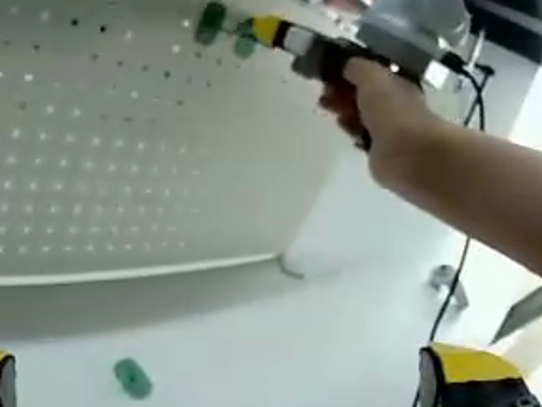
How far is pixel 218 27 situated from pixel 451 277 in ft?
2.46

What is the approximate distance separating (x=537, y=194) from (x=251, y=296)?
0.42 m

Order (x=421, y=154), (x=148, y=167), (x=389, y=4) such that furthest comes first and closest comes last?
(x=148, y=167), (x=389, y=4), (x=421, y=154)

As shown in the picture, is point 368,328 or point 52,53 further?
point 368,328

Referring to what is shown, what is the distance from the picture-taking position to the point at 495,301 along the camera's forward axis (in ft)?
3.08

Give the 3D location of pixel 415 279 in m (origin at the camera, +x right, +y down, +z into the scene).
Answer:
(0.328, 0.173, 0.856)

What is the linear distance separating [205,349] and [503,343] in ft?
2.24

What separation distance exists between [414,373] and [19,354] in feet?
1.70

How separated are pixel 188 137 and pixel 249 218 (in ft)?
0.63

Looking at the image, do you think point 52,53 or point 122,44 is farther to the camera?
point 122,44

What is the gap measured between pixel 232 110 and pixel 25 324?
1.042ft

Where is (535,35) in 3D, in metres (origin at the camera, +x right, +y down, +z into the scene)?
(3.490, -2.003, 4.015)

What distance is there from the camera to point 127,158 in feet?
1.25

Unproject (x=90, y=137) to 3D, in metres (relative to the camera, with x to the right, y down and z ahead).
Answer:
(-0.165, -0.059, 0.338)

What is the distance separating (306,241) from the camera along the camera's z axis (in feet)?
2.61

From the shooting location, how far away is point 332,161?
25.00 inches

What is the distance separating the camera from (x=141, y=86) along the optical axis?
1.126 feet

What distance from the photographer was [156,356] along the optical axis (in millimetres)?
388

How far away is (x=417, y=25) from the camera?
25.8cm

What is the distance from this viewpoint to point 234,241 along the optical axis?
1.906 feet

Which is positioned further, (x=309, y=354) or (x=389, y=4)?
(x=309, y=354)

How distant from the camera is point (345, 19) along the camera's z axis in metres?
3.54

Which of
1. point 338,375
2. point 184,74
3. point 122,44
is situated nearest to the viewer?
point 122,44
